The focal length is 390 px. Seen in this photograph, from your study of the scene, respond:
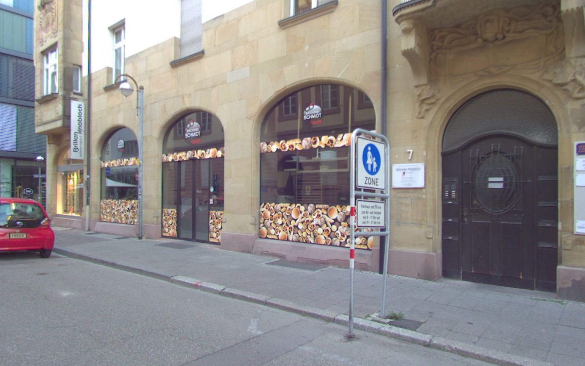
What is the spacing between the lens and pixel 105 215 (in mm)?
13886

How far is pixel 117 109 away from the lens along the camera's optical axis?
13.0 meters

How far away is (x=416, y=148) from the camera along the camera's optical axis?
674 cm

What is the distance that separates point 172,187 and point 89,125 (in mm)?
5057

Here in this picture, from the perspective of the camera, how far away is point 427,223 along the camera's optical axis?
660cm

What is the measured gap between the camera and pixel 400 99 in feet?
22.6

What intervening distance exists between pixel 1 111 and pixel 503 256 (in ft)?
99.7

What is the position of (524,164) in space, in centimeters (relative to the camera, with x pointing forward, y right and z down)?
(612, 346, -28)

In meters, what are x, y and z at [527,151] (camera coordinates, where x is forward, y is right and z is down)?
(6.08, 3.48, -0.45)

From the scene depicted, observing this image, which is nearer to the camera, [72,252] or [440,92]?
[440,92]

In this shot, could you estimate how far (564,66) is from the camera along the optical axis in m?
5.52

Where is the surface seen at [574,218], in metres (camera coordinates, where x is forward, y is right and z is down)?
(5.51, 3.76, 0.47)

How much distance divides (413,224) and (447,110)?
188 centimetres

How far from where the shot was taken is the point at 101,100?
13.8 meters

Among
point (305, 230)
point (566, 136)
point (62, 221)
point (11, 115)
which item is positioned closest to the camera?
point (566, 136)

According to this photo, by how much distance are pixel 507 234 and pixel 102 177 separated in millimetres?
13260

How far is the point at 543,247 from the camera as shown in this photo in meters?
5.92

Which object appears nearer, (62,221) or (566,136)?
(566,136)

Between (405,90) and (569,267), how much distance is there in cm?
348

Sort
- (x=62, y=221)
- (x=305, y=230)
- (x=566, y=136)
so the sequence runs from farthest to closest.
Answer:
(x=62, y=221), (x=305, y=230), (x=566, y=136)

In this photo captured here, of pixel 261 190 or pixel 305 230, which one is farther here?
pixel 261 190

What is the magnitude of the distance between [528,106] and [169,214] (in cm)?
1038

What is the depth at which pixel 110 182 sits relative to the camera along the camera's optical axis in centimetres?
1456
